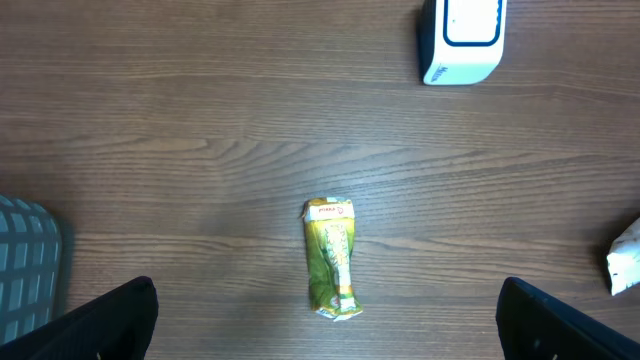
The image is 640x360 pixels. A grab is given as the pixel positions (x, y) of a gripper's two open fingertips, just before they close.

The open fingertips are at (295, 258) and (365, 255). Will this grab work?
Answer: Yes

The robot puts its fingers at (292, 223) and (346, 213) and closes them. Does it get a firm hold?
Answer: No

